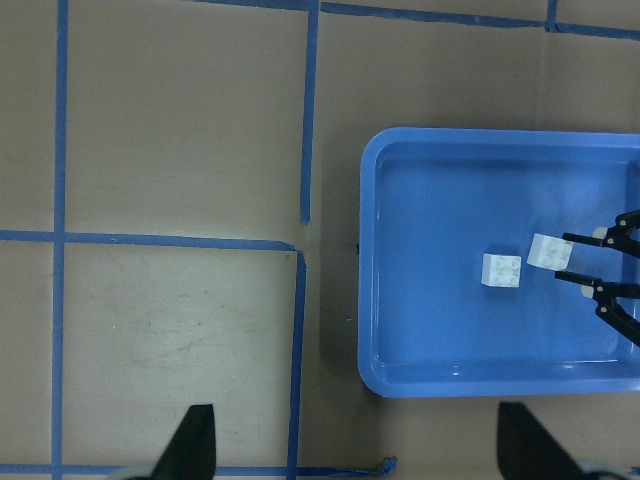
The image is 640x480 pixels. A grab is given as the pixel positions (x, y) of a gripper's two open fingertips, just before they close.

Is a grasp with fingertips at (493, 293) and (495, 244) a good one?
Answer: Yes

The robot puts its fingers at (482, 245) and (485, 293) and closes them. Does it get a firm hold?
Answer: Yes

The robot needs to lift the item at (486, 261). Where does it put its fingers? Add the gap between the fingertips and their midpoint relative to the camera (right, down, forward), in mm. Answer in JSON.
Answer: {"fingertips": [[471, 268], [522, 270]], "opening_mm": 55, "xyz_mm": [184, 29, 488]}

